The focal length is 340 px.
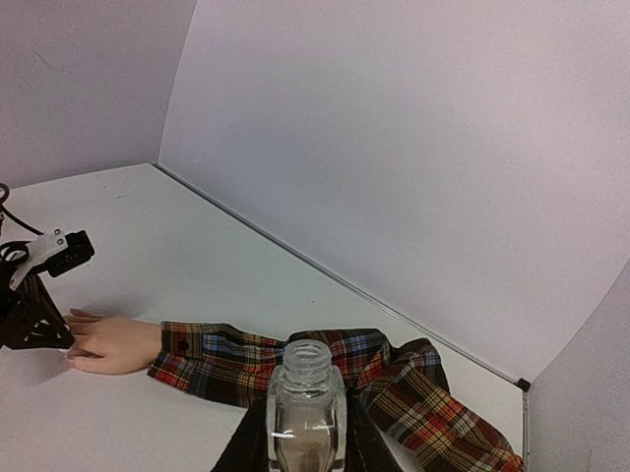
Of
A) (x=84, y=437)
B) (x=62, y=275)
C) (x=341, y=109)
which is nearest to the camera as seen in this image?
(x=84, y=437)

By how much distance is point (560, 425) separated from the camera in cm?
39.7

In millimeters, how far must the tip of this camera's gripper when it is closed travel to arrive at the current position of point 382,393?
351

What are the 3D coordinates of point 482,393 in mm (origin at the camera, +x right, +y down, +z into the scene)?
(320, 289, 520)

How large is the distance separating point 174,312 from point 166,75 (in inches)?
27.40

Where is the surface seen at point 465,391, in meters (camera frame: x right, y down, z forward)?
(0.279, 0.276, 0.516)

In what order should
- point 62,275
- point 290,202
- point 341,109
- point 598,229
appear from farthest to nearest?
point 290,202 > point 341,109 > point 598,229 > point 62,275

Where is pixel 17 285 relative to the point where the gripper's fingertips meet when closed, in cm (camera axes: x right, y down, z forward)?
(-27.4, -0.5, 13.9)

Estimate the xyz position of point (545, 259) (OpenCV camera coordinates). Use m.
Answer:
(0.444, 0.042, 0.527)

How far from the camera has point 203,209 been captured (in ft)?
2.557

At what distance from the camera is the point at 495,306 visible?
597mm

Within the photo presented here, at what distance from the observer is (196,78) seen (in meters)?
0.815

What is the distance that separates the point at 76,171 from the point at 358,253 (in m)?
0.732

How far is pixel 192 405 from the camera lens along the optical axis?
1.160ft

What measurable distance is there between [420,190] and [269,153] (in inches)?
13.84

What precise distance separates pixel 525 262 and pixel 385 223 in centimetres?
29.1

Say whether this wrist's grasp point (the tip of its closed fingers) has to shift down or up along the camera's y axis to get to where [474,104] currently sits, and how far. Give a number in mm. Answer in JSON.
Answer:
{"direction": "up", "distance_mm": 288}

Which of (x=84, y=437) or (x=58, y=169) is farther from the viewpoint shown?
(x=58, y=169)

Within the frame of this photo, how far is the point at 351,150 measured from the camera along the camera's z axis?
666mm

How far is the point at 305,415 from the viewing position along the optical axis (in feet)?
0.254

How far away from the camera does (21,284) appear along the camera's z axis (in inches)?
9.52

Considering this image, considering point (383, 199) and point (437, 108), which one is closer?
point (437, 108)

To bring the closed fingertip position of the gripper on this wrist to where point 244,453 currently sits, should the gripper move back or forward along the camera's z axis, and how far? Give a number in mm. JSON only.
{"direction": "back", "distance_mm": 31}

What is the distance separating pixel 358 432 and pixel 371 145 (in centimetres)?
62.5

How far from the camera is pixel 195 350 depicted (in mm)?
374

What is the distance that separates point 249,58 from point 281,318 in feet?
1.945

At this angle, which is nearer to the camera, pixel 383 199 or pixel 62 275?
pixel 62 275
